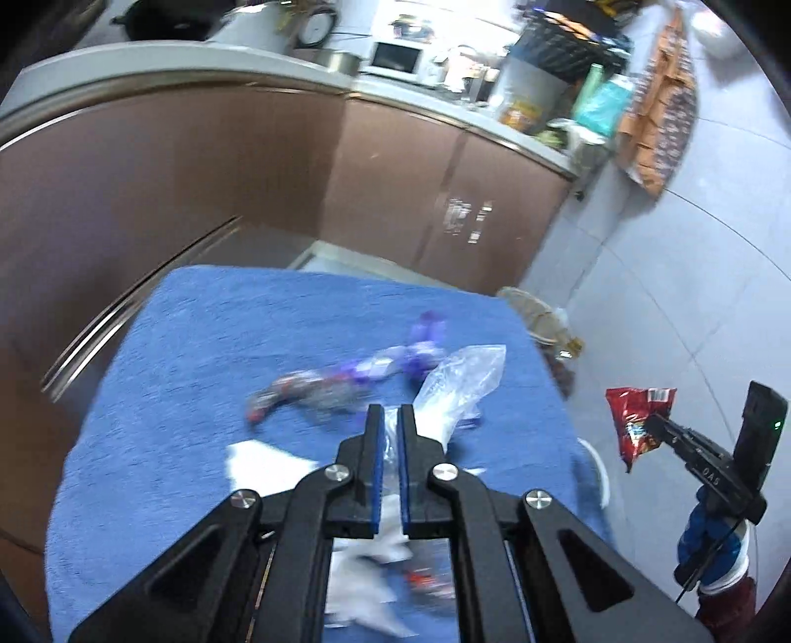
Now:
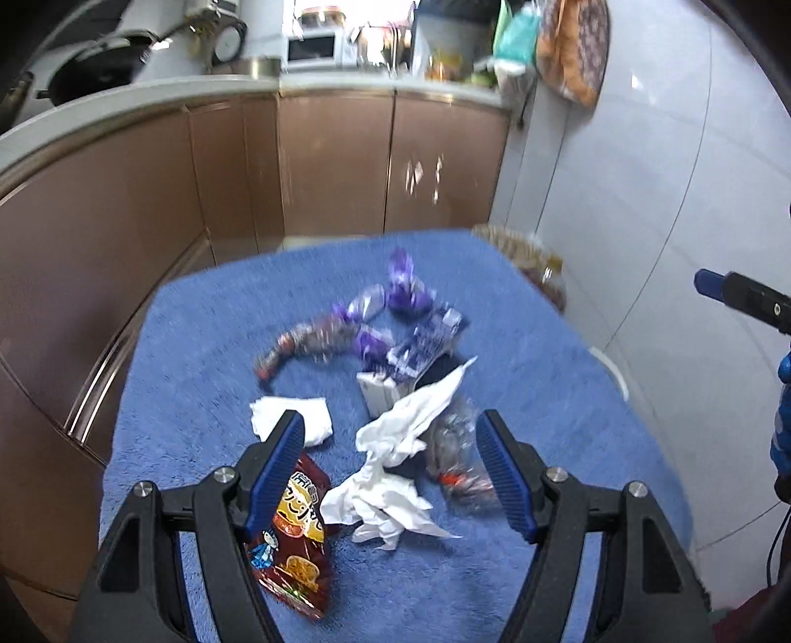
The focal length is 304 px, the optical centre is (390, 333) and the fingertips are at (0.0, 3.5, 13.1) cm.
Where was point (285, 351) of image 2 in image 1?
[284, 395]
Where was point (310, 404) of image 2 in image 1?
[295, 462]
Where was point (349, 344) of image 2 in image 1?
[354, 406]
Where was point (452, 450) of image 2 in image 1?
[425, 555]
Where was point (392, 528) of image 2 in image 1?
[347, 617]
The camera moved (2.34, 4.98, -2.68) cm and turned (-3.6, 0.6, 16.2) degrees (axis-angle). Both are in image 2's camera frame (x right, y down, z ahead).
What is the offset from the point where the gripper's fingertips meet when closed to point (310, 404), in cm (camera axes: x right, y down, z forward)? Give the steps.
In image 1: (295, 462)
Lens distortion: too large to triangulate
Estimated depth: about 26.4 cm
Right of the camera: about -7.2 cm
Down from the camera: about 6.5 cm
From the fingertips = (right, down, depth) - fingertips = (-7.2, 6.5, 26.4) - (0.0, 3.5, 13.1) = (-7.2, 3.0, 13.3) cm
Between the fingers? no
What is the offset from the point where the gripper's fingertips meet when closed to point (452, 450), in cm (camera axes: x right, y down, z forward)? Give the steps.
In image 1: (425, 555)
Lens distortion: too large to triangulate
Estimated depth: about 22.2 cm
Right of the camera: about 4.8 cm
Down from the camera: about 9.2 cm
From the fingertips = (right, down, depth) - fingertips = (4.8, 9.2, 22.2) - (0.0, 3.5, 13.1) = (4.8, 5.7, 9.1) cm
Between the fingers? no
